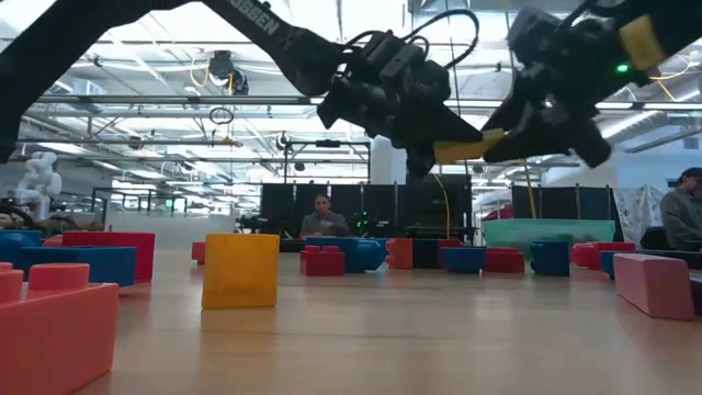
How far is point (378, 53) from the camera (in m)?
0.470
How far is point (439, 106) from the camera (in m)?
0.387
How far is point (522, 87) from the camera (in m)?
0.373
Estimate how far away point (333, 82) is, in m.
0.513
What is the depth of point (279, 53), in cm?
45.0
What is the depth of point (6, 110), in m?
0.393
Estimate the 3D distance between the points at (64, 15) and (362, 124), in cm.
35.8
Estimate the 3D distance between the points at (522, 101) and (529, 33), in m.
0.109
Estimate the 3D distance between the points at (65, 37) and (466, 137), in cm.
45.6
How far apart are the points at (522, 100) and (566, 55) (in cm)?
10.0
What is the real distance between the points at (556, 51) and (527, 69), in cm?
9.9
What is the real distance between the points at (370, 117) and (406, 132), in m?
0.048
